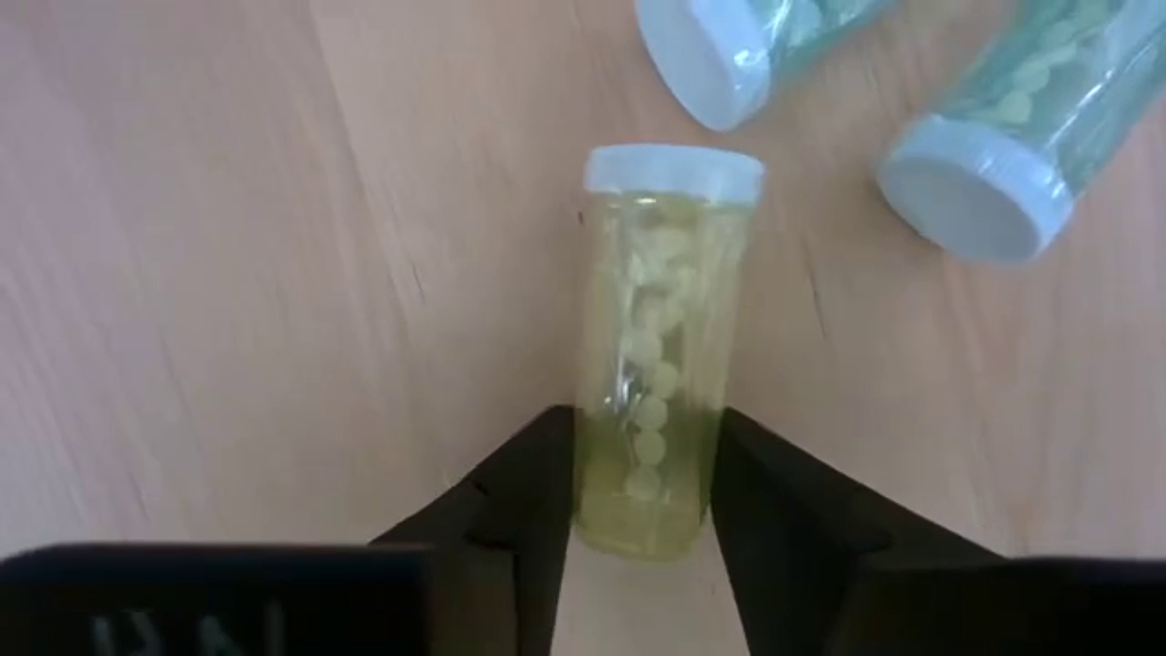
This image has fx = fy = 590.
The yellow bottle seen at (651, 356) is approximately 0.9 in in width.
